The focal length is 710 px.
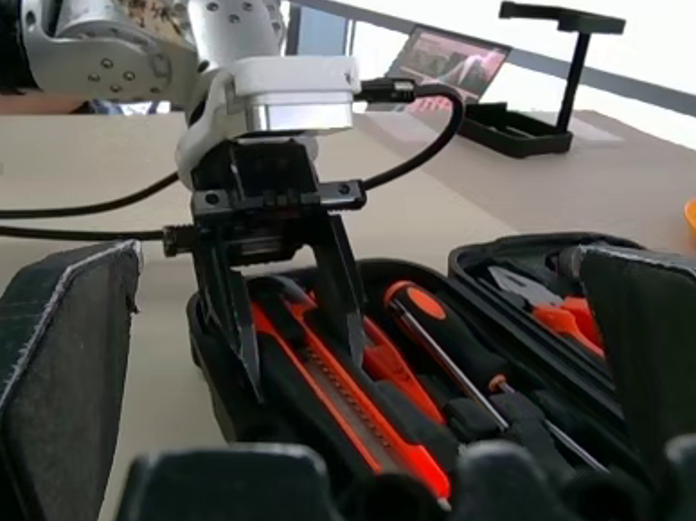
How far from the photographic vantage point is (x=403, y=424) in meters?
0.273

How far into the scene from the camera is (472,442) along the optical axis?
0.898ft

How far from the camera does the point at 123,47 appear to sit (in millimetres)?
309

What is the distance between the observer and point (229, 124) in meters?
0.260

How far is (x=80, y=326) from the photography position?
0.075m

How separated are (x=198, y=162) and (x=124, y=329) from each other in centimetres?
21.1

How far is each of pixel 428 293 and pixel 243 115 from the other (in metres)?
0.157

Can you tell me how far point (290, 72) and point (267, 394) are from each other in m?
0.121

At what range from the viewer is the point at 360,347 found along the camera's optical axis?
30.3 centimetres

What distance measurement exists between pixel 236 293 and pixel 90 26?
0.446 feet

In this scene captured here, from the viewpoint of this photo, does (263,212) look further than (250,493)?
Yes

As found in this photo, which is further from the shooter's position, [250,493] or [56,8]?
[56,8]

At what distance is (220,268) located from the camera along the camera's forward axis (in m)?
0.290

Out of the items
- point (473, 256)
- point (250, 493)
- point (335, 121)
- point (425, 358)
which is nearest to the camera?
point (250, 493)

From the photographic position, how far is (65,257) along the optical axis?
0.082m

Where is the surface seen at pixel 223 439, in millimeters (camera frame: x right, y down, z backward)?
(-51, 73, -290)

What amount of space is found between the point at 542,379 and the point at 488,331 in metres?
0.040

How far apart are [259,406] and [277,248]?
0.075 meters

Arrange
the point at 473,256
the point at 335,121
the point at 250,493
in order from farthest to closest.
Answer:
the point at 473,256 > the point at 335,121 > the point at 250,493

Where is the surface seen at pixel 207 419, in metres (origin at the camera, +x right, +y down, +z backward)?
(-0.060, 0.067, -0.301)

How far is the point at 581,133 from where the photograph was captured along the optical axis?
0.834m

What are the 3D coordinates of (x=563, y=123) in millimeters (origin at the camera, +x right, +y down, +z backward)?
(232, -149, -772)

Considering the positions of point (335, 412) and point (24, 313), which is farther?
point (335, 412)
